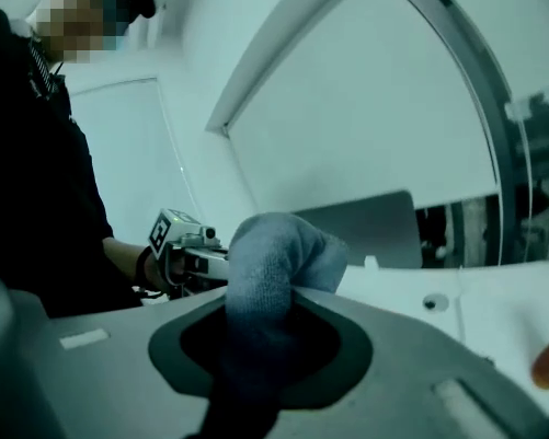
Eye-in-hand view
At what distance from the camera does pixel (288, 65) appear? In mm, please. 575
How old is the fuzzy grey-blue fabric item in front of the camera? Can't tell from a photo.
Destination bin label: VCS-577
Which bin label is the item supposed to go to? It should go to bin VCS-577.
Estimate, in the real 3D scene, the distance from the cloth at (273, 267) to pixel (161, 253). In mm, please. 195
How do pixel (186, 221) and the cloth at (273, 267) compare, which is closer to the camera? cloth at (273, 267)
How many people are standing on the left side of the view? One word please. One
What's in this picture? A fuzzy grey-blue fabric item is close to the camera, with a person in dark clothes holding a device with a black-and-white marker in a white-walled room.
